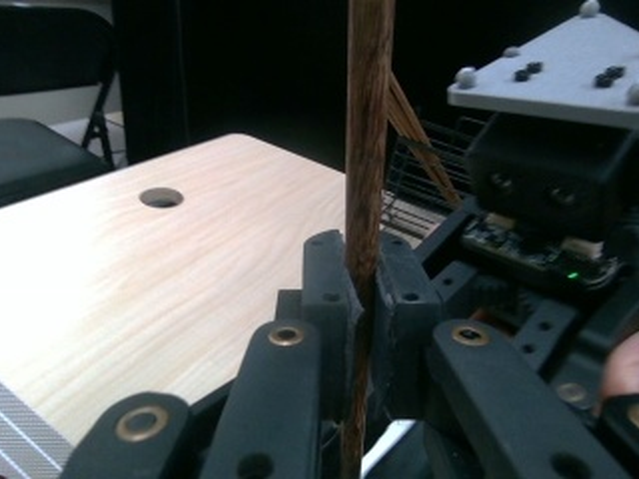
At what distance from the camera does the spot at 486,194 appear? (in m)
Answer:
0.160 metres
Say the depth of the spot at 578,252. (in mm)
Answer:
146 millimetres
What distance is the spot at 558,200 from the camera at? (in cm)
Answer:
14.2 centimetres
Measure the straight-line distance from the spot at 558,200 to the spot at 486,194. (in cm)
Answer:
2.5 centimetres
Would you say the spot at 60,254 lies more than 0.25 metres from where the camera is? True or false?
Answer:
true
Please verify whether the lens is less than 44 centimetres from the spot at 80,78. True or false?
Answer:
false
